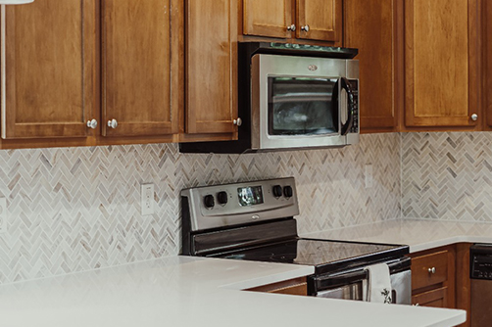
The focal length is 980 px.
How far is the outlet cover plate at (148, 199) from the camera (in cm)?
386.1
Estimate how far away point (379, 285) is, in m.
3.984
